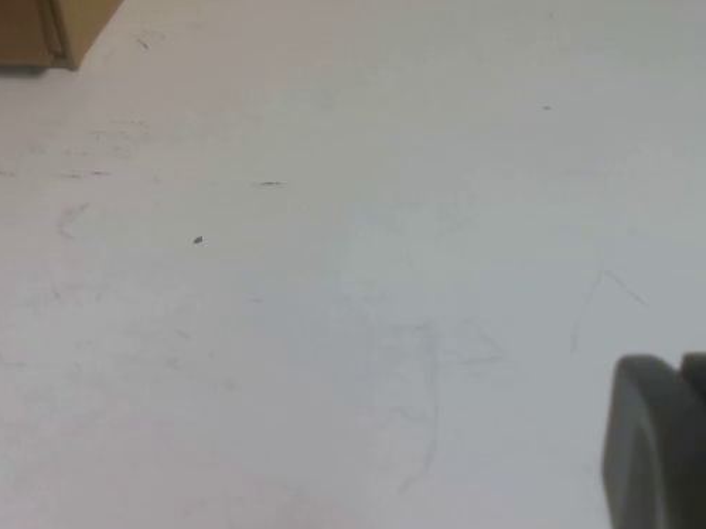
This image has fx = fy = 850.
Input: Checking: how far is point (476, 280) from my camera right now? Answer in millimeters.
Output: 327 mm
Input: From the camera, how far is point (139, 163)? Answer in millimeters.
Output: 389 mm
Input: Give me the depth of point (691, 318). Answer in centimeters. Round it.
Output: 31 cm
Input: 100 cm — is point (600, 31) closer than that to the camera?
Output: yes
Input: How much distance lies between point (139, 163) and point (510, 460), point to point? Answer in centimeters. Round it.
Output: 22 cm
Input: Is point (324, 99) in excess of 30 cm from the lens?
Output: yes
